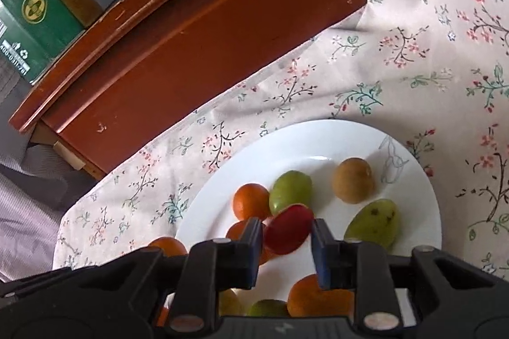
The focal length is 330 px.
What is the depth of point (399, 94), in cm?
25.0
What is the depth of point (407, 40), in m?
0.286
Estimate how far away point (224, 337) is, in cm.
5.3
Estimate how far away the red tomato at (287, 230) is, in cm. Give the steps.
Physical span ≈ 2.5 cm
Endpoints: (271, 251), (306, 206)
Span in pixels = √((306 - 271)² + (251 - 206)²) = 57 px
Distance = focal length × physical span / span in pixels = 330 × 2.5 / 57 = 14.5 cm
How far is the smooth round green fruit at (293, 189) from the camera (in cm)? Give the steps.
Physical span ≈ 3.0 cm
Endpoints: (269, 195), (312, 186)
Span in pixels = √((312 - 269)² + (195 - 186)²) = 44 px
Distance = focal length × physical span / span in pixels = 330 × 3.0 / 44 = 22.5 cm
